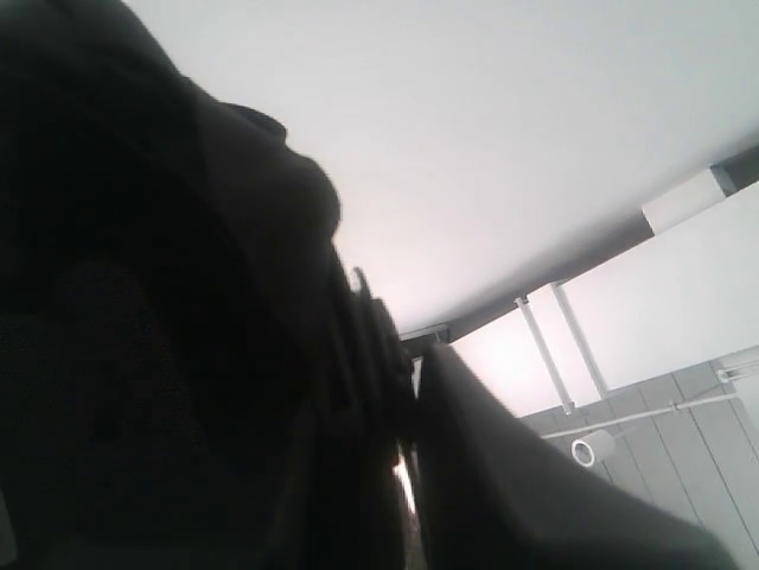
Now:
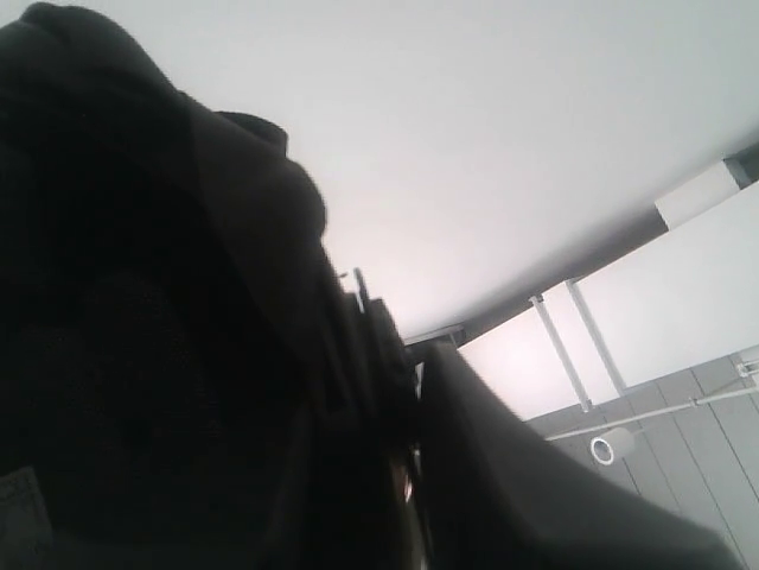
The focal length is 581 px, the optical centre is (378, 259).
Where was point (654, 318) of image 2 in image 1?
[637, 322]
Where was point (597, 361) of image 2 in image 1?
[580, 364]
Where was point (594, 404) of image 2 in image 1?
[577, 406]
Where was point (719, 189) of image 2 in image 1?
[704, 196]
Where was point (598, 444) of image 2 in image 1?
[579, 447]
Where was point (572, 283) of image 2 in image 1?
[557, 285]
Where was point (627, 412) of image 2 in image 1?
[608, 415]
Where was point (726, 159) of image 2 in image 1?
[713, 166]
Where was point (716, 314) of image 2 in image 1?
[699, 319]
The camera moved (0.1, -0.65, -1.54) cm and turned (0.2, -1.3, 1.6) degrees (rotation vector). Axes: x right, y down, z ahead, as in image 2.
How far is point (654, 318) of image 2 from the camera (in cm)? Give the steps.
Same point in image 1: (637, 322)
Lens distortion: small
With the camera's turn undone = (637, 322) rotated by (-0.2, 1.3, -1.6) degrees = (655, 317)
Disparity in x = 655 − 654 = 1 px, too small to triangulate
Depth by eye ≈ 309.3 cm
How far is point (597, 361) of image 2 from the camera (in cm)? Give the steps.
Same point in image 1: (580, 364)
Lens distortion: small
With the camera's turn undone = (580, 364) rotated by (-0.2, 1.3, -1.6) degrees = (598, 361)
Disparity in x = 598 − 597 = 1 px, too small to triangulate
Depth by eye ≈ 344.6 cm
